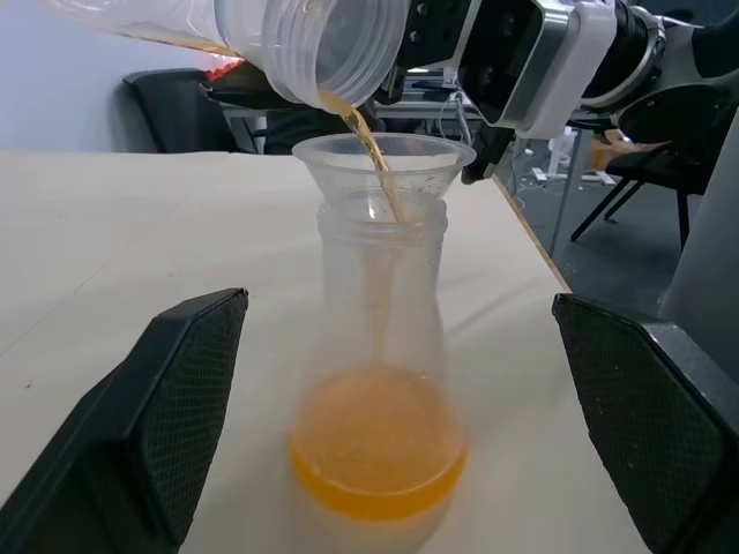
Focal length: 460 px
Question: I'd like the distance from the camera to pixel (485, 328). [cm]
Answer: about 31.4 centimeters

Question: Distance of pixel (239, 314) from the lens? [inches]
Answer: about 3.8 inches

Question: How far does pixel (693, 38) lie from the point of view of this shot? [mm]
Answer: about 250 millimeters

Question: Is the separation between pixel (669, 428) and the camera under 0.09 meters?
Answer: yes

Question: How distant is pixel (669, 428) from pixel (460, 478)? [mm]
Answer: about 160 millimeters

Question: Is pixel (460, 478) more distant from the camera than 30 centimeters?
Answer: no

